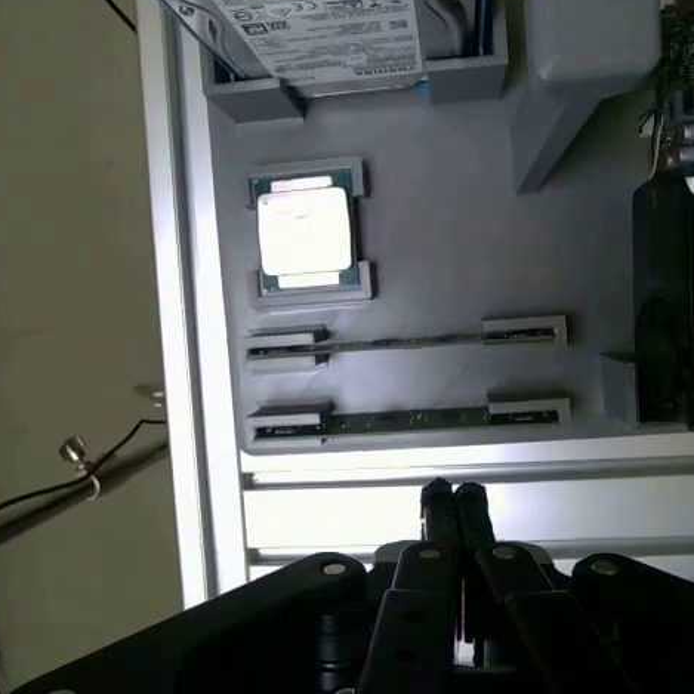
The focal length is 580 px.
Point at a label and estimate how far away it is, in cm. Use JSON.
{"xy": [312, 34], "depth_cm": 20.5}
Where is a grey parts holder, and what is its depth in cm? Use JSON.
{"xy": [592, 36], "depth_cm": 13.1}
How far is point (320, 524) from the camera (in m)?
0.295
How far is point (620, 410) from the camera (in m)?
0.246
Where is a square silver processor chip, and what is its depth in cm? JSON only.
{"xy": [302, 224], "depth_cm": 26.2}
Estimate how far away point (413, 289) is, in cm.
27.3
